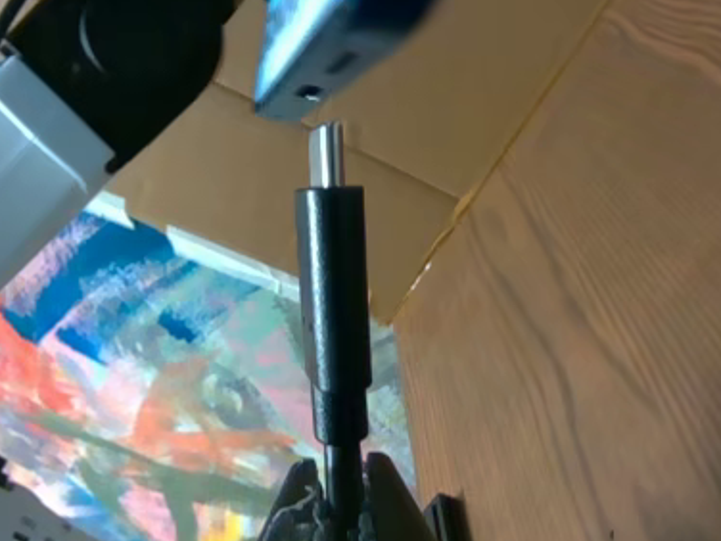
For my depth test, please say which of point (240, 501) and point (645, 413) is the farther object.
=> Point (240, 501)
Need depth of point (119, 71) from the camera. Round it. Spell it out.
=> Twenty centimetres
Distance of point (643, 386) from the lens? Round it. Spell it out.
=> Forty-two centimetres
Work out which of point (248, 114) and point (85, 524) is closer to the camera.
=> Point (248, 114)
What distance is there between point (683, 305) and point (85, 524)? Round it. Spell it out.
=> One hundred twelve centimetres
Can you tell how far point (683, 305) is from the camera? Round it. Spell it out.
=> Forty-two centimetres
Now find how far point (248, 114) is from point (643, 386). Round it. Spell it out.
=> Fifty-two centimetres
